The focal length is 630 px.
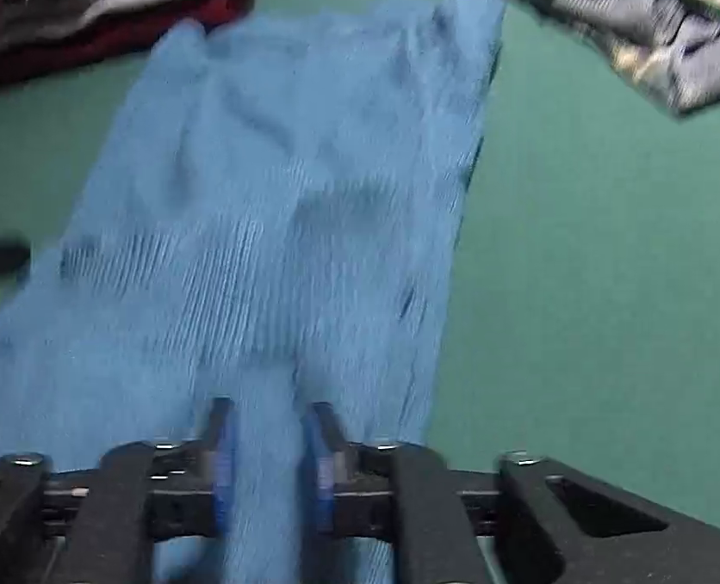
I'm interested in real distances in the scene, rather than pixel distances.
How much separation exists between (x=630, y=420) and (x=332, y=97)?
0.719 ft

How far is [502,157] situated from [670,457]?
15.3 cm

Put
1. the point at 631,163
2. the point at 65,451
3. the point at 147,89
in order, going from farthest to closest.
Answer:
1. the point at 147,89
2. the point at 631,163
3. the point at 65,451

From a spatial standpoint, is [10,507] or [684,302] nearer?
[10,507]

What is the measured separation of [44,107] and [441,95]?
0.34 metres

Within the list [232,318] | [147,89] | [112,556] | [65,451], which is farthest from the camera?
[147,89]

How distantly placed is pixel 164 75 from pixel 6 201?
145mm

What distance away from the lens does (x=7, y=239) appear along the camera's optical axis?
0.24 metres

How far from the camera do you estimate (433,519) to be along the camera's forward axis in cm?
7.7

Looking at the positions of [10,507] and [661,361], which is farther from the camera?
[661,361]

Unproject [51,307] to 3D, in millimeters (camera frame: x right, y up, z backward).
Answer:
(-114, -7, -218)

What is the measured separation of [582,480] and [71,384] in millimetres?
150

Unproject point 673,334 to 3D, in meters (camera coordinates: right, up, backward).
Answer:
(0.111, -0.016, -0.206)

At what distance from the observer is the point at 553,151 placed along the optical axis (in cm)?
27.2

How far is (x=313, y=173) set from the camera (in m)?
0.27

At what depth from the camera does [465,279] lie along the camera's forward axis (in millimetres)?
246

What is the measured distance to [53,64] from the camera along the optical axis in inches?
18.36

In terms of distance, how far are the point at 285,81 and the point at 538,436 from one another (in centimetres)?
24.3

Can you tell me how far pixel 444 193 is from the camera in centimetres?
25.1

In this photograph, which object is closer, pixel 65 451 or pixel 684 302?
pixel 65 451

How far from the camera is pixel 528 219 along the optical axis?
254 millimetres

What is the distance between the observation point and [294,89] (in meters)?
0.34

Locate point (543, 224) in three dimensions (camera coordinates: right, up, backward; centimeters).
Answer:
(7.5, 2.7, -25.1)
